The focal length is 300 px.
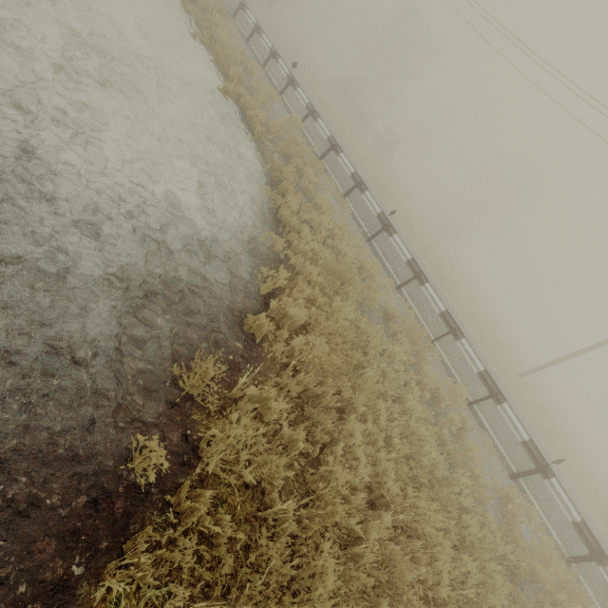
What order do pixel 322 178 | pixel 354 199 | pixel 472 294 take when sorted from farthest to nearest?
pixel 472 294
pixel 354 199
pixel 322 178

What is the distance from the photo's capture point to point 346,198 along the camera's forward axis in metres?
11.5

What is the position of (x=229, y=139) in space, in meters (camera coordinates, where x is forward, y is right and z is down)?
(7.71, -1.89, -4.18)

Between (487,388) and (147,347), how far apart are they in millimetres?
9124

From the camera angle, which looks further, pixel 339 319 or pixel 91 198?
pixel 339 319

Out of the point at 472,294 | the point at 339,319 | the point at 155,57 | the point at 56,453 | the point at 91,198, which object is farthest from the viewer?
the point at 472,294

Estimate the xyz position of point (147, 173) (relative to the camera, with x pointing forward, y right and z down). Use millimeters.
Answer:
(4676, -2404, -2009)

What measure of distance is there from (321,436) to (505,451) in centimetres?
777

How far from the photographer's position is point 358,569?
308 cm

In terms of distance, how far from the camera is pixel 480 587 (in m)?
4.16

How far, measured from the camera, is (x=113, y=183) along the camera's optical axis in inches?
159

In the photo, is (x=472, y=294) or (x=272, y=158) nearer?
(x=272, y=158)

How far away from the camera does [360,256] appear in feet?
29.8

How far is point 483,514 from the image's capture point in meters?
5.57

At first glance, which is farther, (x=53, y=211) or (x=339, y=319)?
(x=339, y=319)

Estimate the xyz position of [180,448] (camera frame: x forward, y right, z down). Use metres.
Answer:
(2.73, -1.10, 1.30)

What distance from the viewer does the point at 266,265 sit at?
5.48 m

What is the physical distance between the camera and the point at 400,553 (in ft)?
12.0

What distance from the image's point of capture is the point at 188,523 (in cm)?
227

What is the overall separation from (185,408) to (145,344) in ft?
2.49

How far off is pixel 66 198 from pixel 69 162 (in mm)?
677

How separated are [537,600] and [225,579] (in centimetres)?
657
